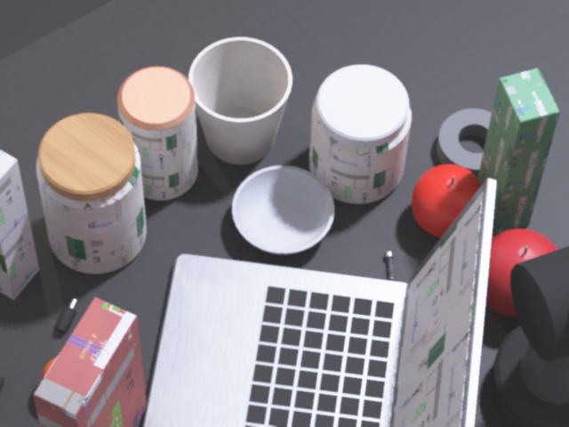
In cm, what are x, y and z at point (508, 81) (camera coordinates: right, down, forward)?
(18.4, -10.8, 145.0)

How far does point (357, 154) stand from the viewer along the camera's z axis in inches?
59.96

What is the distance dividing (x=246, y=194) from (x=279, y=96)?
0.308ft

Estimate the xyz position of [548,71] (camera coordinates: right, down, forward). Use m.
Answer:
(0.251, -0.135, 1.678)

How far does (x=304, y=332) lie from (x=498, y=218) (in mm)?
202

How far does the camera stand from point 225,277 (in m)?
1.542

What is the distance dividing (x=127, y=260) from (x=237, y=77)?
20.1cm

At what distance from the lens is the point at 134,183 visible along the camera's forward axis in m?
1.469

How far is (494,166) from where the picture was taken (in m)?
1.526

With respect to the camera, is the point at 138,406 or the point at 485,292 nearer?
the point at 485,292

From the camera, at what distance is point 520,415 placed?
1458 mm

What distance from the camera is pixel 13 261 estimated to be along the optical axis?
149.7 centimetres

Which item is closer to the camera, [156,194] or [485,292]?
[485,292]

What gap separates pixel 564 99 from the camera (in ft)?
5.453

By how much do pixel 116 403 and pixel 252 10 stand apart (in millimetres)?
478

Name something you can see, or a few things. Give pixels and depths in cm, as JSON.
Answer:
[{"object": "box", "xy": [518, 146], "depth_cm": 146.2}]

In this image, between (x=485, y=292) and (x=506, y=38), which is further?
(x=506, y=38)

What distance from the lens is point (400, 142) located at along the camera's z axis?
60.39 inches
